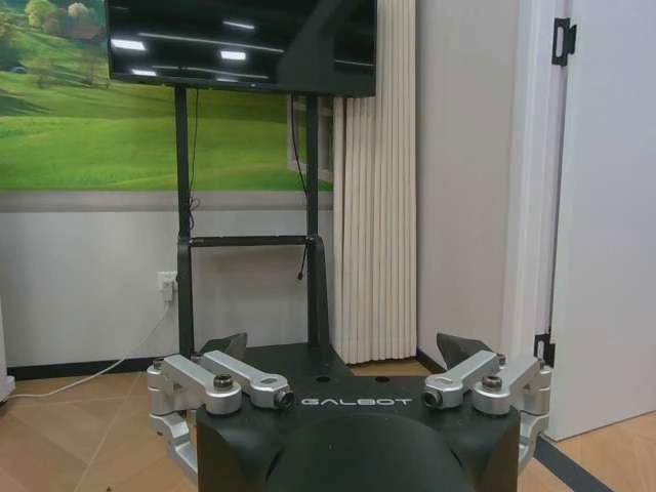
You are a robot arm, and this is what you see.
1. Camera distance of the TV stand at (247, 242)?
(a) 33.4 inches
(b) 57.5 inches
(b)
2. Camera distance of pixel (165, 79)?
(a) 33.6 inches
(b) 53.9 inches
(b)
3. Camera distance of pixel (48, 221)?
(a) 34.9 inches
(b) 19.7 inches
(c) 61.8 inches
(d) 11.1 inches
(c)
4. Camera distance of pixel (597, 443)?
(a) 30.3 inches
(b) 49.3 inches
(b)
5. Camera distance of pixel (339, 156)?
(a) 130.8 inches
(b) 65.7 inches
(b)
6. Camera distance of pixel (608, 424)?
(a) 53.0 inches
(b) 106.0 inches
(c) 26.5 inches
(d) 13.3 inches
(a)
